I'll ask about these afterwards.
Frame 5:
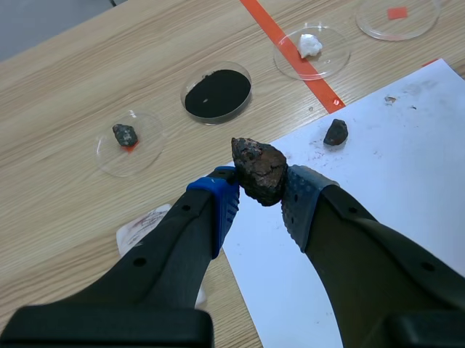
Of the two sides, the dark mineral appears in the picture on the right.
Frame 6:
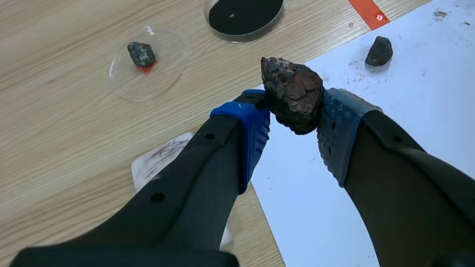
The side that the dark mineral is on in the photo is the left.
